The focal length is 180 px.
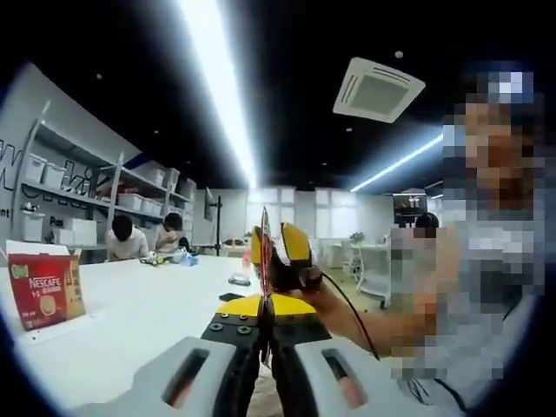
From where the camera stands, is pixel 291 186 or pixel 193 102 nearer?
pixel 193 102

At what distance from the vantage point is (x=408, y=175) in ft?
12.896

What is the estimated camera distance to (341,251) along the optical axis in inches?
174.26

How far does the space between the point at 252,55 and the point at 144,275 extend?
202.9cm

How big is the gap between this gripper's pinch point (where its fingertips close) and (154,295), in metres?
0.658

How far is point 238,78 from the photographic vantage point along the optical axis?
5.520 ft

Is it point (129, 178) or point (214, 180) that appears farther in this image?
point (214, 180)

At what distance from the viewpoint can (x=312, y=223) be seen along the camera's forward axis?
5540 millimetres

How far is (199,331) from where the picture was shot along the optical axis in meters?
0.364

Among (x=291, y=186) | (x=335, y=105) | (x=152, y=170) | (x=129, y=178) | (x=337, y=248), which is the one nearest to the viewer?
(x=335, y=105)

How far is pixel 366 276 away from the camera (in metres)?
1.720

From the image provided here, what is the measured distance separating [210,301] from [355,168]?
426.2 cm

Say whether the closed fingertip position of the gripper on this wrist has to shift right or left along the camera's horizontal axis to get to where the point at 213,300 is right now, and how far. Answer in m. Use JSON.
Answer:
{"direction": "left", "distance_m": 0.215}

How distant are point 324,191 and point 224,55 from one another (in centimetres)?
497.0

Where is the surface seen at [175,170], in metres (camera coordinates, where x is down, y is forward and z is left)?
(-0.842, 3.539, 2.066)

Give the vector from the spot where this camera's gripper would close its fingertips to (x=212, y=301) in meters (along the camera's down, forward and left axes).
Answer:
(0.288, 0.464, 0.213)

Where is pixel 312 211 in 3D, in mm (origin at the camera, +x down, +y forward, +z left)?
(62, 5608, -1276)

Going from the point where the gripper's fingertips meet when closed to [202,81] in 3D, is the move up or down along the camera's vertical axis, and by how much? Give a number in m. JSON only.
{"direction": "up", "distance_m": 1.556}

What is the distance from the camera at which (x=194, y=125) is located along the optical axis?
8.330ft

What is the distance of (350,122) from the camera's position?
2.358 m

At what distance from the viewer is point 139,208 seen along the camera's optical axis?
238.8 cm

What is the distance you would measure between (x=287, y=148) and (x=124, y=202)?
302.2 cm

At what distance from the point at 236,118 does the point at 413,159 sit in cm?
385.8

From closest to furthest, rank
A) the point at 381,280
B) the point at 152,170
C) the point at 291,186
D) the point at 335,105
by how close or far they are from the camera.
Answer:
the point at 381,280 < the point at 335,105 < the point at 152,170 < the point at 291,186

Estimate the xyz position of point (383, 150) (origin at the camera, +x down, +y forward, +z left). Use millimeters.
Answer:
(-1151, 2969, -2200)

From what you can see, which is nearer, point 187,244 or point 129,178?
point 129,178

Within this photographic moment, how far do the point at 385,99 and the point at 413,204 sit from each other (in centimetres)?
154.7
